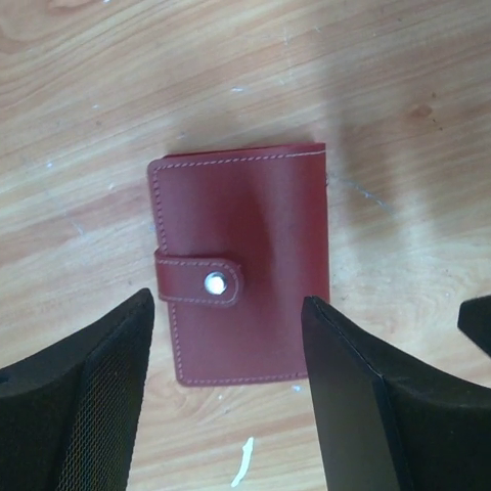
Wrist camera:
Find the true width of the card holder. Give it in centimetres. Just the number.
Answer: 7.4
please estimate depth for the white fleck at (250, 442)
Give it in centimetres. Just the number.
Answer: 24.1
